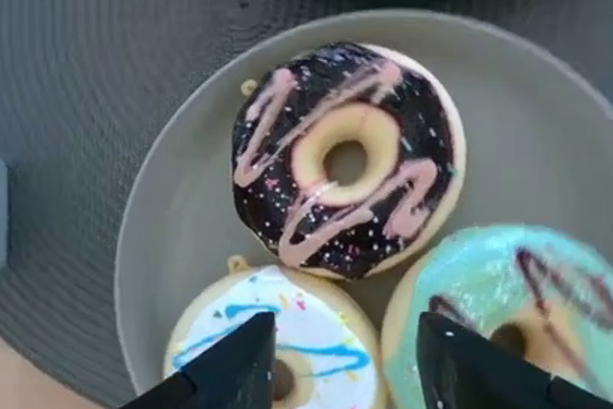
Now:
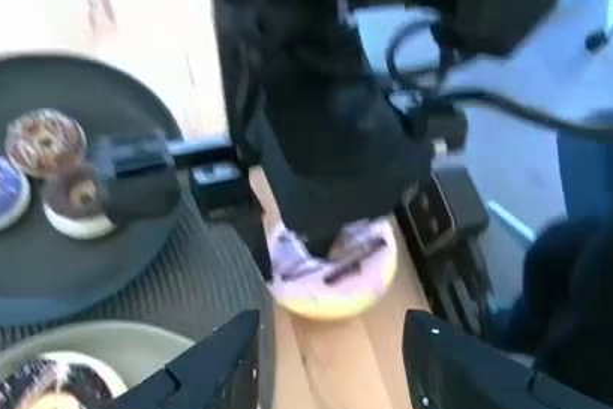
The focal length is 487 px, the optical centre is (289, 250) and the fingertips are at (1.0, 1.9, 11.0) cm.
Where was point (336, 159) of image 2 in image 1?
out of view
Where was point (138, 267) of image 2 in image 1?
out of view
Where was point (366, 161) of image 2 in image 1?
out of view
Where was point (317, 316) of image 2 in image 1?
out of view
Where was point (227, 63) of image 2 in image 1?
out of view
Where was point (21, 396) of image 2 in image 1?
[322, 94]
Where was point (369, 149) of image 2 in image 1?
out of view
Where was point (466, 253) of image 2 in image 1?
out of view
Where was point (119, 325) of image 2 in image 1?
[480, 27]
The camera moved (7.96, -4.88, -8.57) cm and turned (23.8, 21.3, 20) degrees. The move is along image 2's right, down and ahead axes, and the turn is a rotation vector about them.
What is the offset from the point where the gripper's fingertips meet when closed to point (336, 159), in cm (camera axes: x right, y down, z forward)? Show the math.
Match in image 1: out of view, so can't triangulate
Depth by eye ≈ 16.3 cm
Right of the camera = (x − centre x) × depth / focal length = (336 − 289) × 16.3 / 487 = 1.6 cm
Down from the camera = (y − centre y) × depth / focal length = (159 − 250) × 16.3 / 487 = -3.0 cm
Offset = (right, down, depth) − fingertips = (1.6, -3.0, 16.3) − (1.0, 1.9, 11.0) = (0.6, -4.9, 5.3) cm
Is that point where the fingertips would close? no
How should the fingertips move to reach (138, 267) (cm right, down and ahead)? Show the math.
Match in image 1: out of view, so can't triangulate
Depth by eye ≈ 27.9 cm
Right of the camera = (x − centre x) × depth / focal length = (138 − 289) × 27.9 / 487 = -8.7 cm
Down from the camera = (y − centre y) × depth / focal length = (267 − 250) × 27.9 / 487 = 1.0 cm
Offset = (right, down, depth) − fingertips = (-8.7, 1.0, 27.9) − (1.0, 1.9, 11.0) = (-9.7, -0.9, 16.9) cm
Is that point where the fingertips would close? no
